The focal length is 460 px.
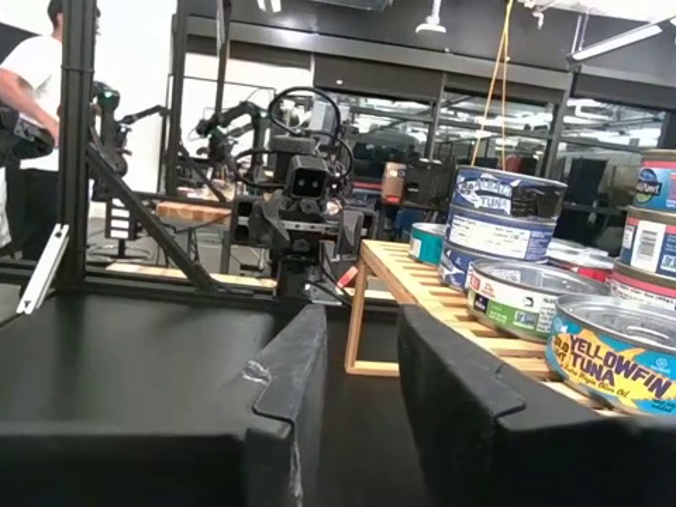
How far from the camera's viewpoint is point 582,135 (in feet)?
13.605

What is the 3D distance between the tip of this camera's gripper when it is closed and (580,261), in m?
0.350

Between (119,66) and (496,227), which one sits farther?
(119,66)

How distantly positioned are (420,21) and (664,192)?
3616 mm

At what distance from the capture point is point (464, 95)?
12.307 feet

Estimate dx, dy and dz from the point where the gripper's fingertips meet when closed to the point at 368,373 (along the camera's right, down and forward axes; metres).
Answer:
(0.029, 0.128, 0.450)

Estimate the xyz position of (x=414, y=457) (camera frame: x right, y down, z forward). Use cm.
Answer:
(6.9, 18.3, 41.3)

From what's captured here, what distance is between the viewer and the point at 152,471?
3.5 centimetres

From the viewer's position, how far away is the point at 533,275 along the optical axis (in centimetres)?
30.9

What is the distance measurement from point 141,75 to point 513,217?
3.005 meters

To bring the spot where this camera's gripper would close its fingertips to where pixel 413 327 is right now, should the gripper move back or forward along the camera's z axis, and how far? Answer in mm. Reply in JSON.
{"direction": "back", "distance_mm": 18}

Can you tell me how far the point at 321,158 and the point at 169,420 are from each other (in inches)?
13.78

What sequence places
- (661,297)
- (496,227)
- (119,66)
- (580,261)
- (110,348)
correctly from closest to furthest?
1. (661,297)
2. (496,227)
3. (580,261)
4. (110,348)
5. (119,66)

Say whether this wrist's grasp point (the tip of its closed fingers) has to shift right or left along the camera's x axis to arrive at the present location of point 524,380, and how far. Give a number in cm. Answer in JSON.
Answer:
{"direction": "right", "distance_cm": 2.0}

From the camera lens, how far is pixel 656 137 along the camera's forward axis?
13.153 ft

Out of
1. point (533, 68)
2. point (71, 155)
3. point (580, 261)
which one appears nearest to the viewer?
point (580, 261)

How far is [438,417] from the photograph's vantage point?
0.260ft

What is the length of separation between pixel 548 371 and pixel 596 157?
15.126 ft

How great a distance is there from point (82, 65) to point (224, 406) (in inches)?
31.24

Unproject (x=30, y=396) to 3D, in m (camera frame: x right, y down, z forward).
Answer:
(-0.282, 0.131, 0.410)

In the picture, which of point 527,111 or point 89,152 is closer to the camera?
point 89,152

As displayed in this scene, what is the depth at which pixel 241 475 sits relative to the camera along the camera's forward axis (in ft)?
0.126

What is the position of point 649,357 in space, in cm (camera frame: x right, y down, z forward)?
(13.1, 4.4, 19.5)

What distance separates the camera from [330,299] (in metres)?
0.791

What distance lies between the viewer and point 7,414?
387 millimetres

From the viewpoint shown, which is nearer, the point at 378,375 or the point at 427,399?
the point at 427,399

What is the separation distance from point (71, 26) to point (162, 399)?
1.910ft
